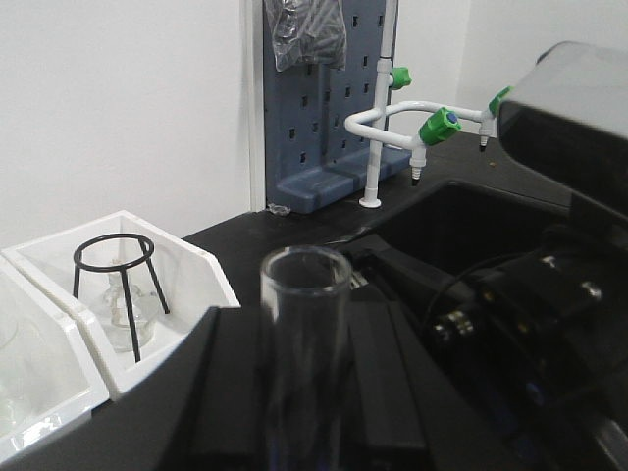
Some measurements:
(1) Which one is closer up, the test tube at 304,364 or the dark sink at 462,212?
Solution: test tube
(2) Find the real distance, not the image one, between the blue pegboard at 314,118 and point 542,31. In metres, please.
Solution: 0.726
(3) Which is the more distant of point 209,366 and the blue pegboard at 314,118?
Solution: blue pegboard at 314,118
